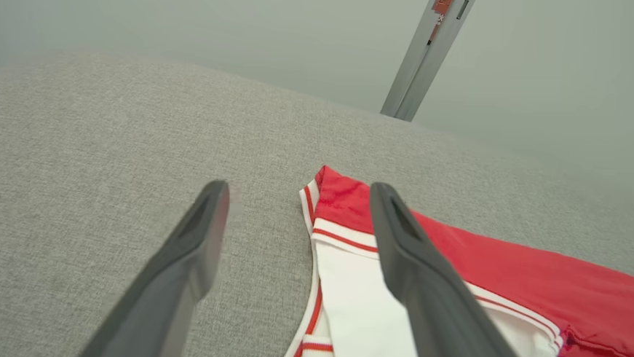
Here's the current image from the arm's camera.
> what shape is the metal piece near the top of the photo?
long and straight, like a bar
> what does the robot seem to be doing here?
probably handling or folding clothing
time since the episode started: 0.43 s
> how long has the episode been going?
0.43 s
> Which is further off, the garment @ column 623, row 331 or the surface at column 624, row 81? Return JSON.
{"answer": "surface at column 624, row 81"}
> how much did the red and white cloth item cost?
can't tell from the photo
